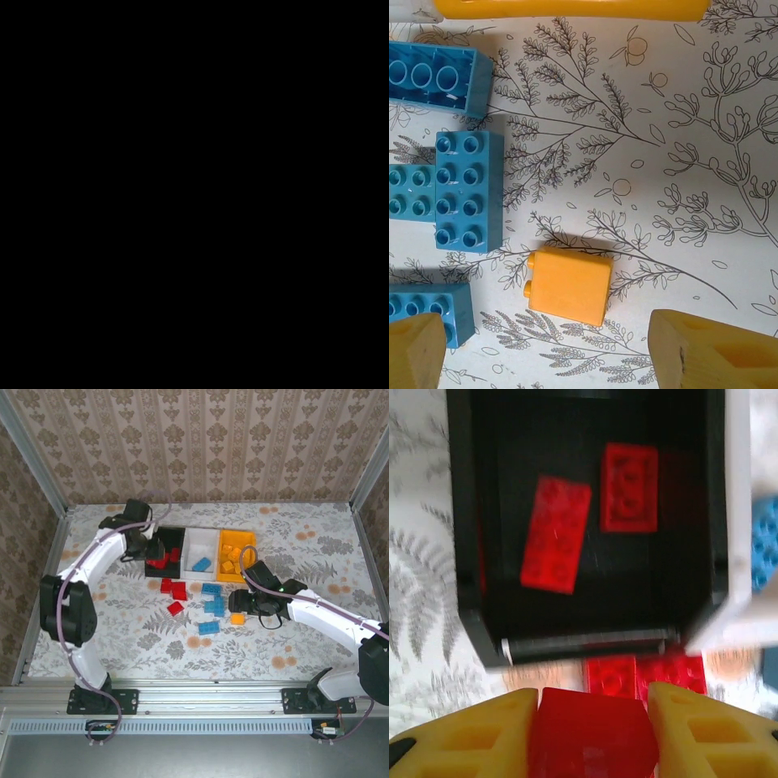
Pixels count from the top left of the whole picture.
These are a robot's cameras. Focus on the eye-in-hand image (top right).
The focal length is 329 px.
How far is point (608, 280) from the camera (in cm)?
15.6
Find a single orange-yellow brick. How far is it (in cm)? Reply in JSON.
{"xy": [569, 287], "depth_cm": 16.2}
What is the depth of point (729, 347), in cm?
7.0
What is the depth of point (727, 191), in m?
0.152
